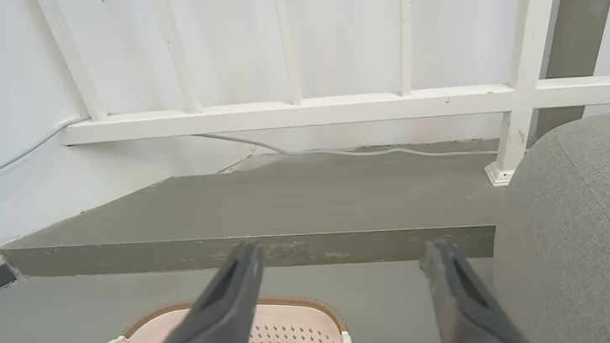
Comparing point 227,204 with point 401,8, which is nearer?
point 401,8

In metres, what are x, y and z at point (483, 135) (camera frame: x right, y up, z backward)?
(0.419, 0.085, -0.962)

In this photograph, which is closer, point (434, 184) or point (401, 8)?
point (401, 8)

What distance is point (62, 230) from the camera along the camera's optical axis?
852 millimetres

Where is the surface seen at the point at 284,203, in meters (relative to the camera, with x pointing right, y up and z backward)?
(-0.038, -0.064, -0.819)

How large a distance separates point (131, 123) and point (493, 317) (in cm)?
81.9

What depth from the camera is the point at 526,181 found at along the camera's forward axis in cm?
43.3

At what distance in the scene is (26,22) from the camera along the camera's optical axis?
2.427ft

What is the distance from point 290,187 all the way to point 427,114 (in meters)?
0.312

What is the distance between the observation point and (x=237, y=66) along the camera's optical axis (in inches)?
38.32

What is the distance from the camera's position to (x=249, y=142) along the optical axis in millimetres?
1066

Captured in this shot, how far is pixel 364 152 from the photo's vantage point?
0.962m

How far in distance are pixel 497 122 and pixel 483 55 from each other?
156 millimetres

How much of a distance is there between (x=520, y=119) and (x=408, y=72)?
0.217 m

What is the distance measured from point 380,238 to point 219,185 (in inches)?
15.35

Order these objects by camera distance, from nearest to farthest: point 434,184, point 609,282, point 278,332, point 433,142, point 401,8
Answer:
point 609,282
point 278,332
point 401,8
point 434,184
point 433,142

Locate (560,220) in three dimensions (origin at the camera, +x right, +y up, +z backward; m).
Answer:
(0.225, -0.042, -0.346)

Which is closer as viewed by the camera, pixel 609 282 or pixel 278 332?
pixel 609 282

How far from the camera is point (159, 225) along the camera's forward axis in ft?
2.667

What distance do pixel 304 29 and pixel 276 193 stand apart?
0.360 m

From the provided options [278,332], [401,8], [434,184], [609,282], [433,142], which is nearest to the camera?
[609,282]

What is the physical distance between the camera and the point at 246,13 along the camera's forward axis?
91.6cm

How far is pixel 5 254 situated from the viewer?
32.48 inches
